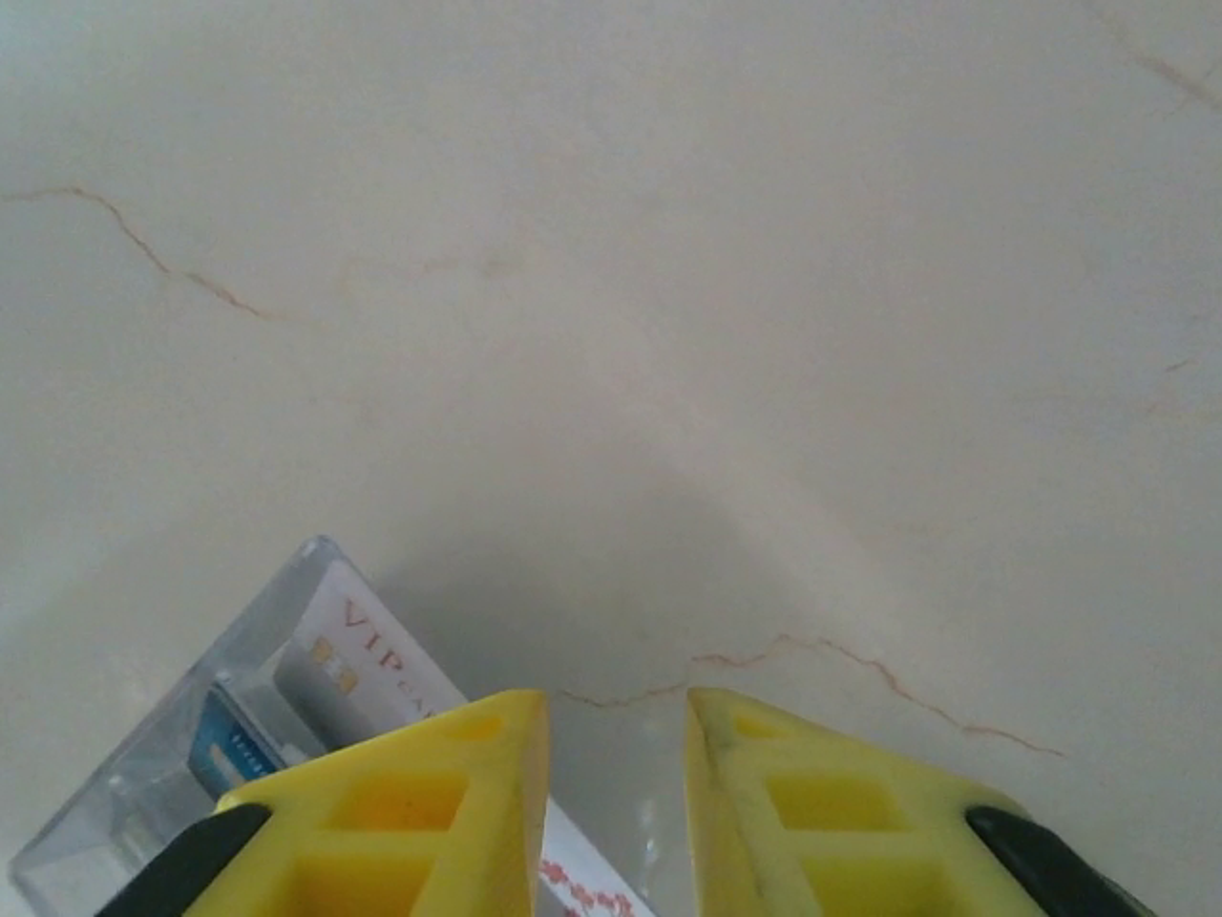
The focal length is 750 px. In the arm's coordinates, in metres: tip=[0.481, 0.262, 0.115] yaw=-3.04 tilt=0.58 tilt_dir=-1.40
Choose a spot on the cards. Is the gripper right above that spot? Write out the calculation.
Cards: pixel (363, 660)
Spot straight below the gripper: (634, 636)
Error right in the image ≈ -0.049 m
Error up in the image ≈ 0.001 m
Image right, in the arm's axes = (cos(yaw), sin(yaw)) = (cos(-3.04), sin(-3.04)) = (-0.995, -0.101)
Image up, in the arm's axes = (-sin(yaw), cos(yaw)) = (0.101, -0.995)
Move = error right * image right + error up * image up = -0.049 * (-0.995, -0.101) + 0.001 * (0.101, -0.995) = (0.049, 0.004) m
Target = tip + move = (0.481, 0.262) + (0.049, 0.004) = (0.530, 0.266) m
Distance to move = sqrt(0.049^2 + 0.004^2) = 0.049 m
Lined up (within 0.02 m)? 0.049 >= 0.02, so no
